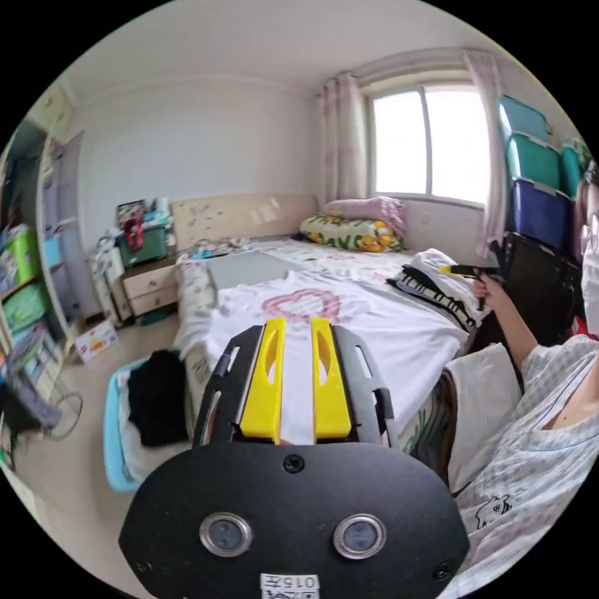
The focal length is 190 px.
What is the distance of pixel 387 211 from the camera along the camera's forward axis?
70.92 inches

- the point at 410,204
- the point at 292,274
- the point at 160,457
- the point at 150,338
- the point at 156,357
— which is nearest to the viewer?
the point at 160,457

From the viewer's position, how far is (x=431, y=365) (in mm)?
397

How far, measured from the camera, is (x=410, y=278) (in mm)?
815

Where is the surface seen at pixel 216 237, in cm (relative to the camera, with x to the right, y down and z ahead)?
(-112.4, -86.0, 238.9)

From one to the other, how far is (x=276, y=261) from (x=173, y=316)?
1.403 meters

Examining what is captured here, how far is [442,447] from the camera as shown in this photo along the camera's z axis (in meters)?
0.338

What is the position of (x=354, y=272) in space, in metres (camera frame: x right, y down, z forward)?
(0.332, -0.168, 1.113)

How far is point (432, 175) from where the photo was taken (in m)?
1.741

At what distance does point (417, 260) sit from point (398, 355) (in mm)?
582

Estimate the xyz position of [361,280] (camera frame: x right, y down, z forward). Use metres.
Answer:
(0.329, -0.104, 0.967)

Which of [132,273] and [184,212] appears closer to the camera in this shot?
[132,273]

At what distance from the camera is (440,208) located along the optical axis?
168.4 centimetres

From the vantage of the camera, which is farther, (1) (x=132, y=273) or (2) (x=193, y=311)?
(1) (x=132, y=273)

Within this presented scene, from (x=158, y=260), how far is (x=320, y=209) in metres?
2.598

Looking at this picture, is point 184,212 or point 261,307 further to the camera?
point 184,212

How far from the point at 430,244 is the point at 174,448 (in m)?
2.725

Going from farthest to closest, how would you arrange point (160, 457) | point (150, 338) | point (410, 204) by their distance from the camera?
point (410, 204), point (150, 338), point (160, 457)

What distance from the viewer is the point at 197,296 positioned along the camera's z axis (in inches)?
35.20

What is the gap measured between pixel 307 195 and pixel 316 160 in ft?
2.126

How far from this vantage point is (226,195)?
2.365 m

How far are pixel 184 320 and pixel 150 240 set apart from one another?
1.769 metres

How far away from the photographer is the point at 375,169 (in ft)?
7.661
